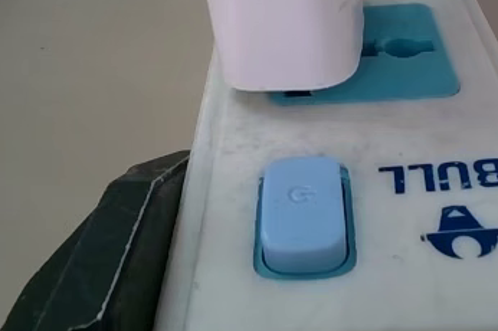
If an outpainting tool extended the scene outward past the switch, away from the power strip, which border would grow, left or right?
Options: right | left
left
If I drag the power strip straight away from the switch, which way does it move in the image, right or left?
Options: right | left
right
